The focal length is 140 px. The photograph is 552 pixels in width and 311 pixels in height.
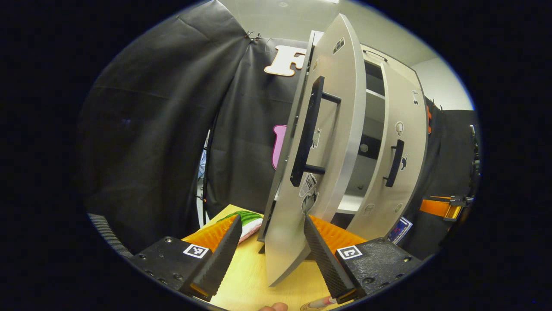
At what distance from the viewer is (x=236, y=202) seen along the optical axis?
32.90 inches

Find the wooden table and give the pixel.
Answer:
[250, 276]

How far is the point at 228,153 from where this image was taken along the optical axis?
0.76m

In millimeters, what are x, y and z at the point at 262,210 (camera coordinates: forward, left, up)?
(819, 84, -378)

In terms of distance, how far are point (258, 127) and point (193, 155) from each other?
392 mm

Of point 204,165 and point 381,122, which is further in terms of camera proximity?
point 204,165

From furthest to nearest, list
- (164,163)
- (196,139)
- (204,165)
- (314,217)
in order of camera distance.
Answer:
(204,165)
(196,139)
(164,163)
(314,217)

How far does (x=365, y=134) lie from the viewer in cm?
59.5

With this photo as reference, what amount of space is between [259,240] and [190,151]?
53.7 centimetres

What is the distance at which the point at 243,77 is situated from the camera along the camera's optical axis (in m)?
0.70

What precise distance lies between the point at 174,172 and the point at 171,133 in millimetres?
203

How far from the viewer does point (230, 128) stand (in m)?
0.73

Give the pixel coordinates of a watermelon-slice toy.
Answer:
[248,220]

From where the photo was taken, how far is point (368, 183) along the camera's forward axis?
0.61 metres

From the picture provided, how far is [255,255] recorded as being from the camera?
0.42 metres

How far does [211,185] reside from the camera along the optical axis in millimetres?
760

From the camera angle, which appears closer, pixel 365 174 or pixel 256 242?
pixel 256 242

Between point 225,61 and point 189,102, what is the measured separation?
35.3 centimetres

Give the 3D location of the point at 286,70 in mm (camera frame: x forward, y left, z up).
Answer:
(664, -67, 583)
